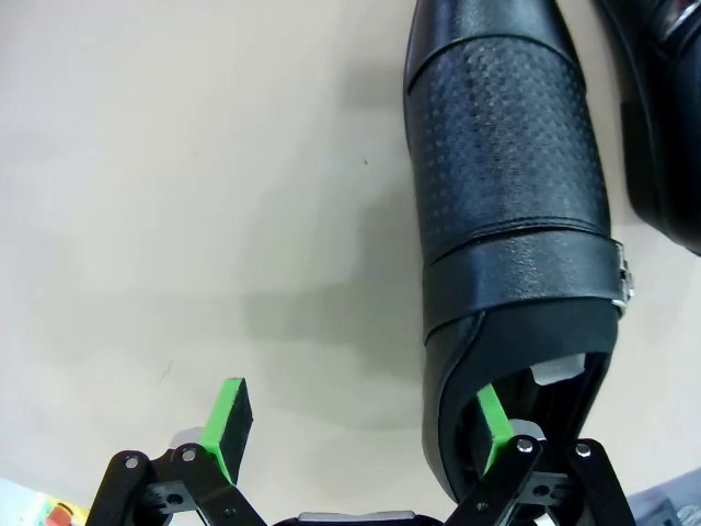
Question: In the actual world, the spot at (93, 275) is how far from the spot at (517, 26)? (in centimetres) Number only.
Answer: 24.8

Question: In the actual world, the spot at (380, 328) is how far from the spot at (619, 75)? (in centimetres) Number only.
Answer: 19.7

Question: In the actual world, the spot at (90, 464) is how far from the spot at (101, 282)? (in centimetres) Number only.
Answer: 18.4

Question: Which is closer to the camera if you compare the spot at (460, 187) and the spot at (101, 282)?
Answer: spot at (460, 187)

